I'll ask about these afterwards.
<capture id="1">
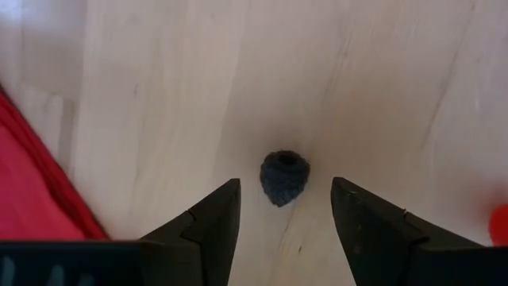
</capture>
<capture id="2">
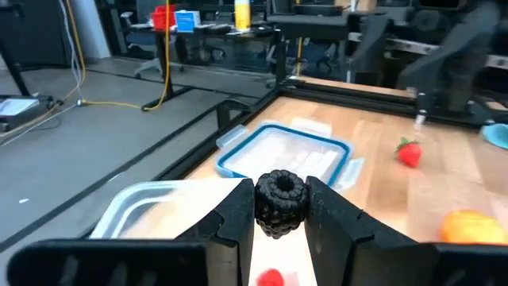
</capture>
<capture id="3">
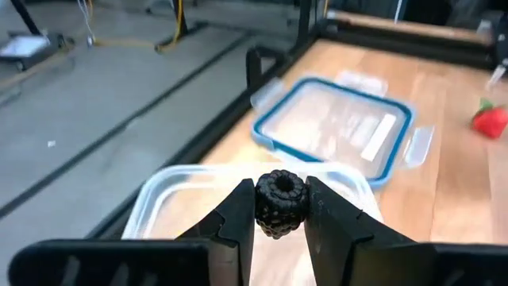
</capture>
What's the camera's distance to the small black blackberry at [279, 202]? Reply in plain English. Looks like 9.0 cm.
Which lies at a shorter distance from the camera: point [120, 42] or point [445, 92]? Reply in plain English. point [445, 92]
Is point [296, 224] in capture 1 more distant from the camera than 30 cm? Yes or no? No.
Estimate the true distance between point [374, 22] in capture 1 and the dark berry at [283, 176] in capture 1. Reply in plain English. About 7.7 cm apart.
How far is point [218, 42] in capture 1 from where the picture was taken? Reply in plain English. Roughly 12.6 cm.
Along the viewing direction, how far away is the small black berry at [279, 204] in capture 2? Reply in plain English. 9.2 cm or so.
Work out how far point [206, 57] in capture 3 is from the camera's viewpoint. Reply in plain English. Depth: 241.2 cm.
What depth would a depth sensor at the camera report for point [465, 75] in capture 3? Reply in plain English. 41.9 cm from the camera.
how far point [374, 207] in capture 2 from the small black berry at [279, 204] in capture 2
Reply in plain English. I'd say 26.9 cm.
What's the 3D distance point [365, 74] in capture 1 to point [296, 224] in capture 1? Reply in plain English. ~7.9 cm
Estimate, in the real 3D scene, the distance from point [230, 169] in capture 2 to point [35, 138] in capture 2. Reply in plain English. Estimated: 267.7 cm.
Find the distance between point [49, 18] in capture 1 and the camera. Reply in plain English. I'd say 14.5 cm.
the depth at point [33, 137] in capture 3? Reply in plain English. 168.3 cm from the camera.
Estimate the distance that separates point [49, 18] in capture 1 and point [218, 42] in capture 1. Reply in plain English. Just about 10.3 cm.
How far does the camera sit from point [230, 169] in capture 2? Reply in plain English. 37.0 cm.
